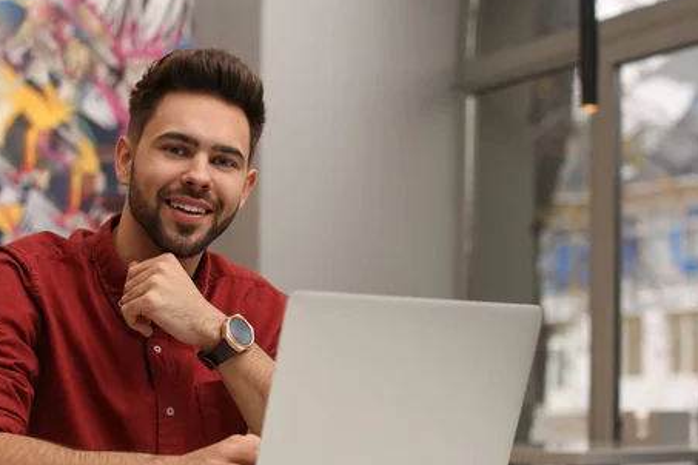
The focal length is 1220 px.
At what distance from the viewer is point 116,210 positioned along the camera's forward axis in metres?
5.48

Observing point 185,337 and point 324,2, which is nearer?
point 185,337

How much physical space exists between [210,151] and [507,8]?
13.5ft

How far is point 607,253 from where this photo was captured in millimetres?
5206

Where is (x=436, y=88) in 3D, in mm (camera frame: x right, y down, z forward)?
(435, -713, 6049)

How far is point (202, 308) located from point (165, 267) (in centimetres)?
9

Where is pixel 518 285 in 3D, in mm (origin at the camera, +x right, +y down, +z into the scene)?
(811, 255, 5835)

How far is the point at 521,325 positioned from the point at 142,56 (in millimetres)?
4574

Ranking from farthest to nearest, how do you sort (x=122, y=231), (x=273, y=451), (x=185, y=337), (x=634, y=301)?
(x=634, y=301) > (x=122, y=231) > (x=185, y=337) > (x=273, y=451)

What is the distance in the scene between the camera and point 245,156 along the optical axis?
2073mm

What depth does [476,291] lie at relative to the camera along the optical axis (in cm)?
603

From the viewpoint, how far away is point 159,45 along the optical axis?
19.1ft

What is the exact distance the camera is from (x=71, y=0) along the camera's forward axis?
557 cm

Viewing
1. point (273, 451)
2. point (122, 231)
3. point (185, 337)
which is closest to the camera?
point (273, 451)

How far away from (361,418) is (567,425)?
4304 millimetres

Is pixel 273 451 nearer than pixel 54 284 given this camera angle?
Yes

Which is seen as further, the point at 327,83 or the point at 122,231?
the point at 327,83

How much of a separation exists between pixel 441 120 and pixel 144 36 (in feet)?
4.94

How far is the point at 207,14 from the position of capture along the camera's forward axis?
19.4 feet

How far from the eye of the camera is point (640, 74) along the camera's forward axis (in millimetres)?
5162

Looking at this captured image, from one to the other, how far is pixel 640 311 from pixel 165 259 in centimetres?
360

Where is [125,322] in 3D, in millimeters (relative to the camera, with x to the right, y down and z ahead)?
(-358, 144, 1941)

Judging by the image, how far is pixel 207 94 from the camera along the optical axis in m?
2.04
